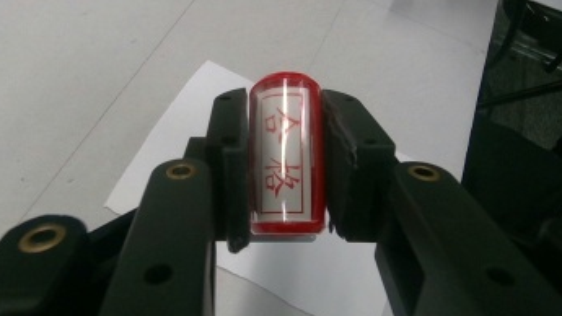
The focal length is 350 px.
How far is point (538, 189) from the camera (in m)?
0.331
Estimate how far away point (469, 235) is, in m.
0.061
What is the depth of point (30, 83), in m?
0.200
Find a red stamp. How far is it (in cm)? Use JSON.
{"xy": [285, 157], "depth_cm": 10.1}
